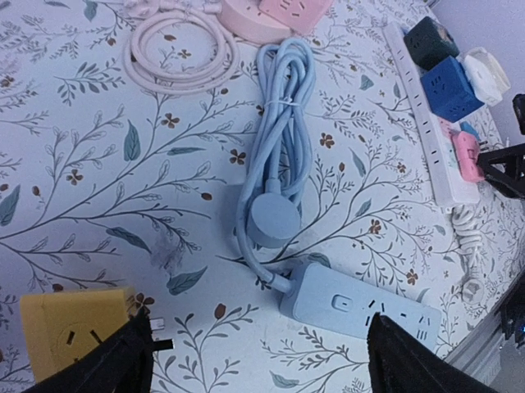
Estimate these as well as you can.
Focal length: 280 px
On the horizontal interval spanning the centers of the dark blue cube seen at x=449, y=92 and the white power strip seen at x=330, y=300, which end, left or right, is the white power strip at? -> Left
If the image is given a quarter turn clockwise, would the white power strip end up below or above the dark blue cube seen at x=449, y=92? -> Above
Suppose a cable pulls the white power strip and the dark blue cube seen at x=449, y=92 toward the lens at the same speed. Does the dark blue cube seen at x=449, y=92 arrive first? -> No
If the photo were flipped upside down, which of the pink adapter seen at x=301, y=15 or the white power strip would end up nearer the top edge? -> The white power strip
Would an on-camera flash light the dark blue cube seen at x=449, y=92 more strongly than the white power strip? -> No
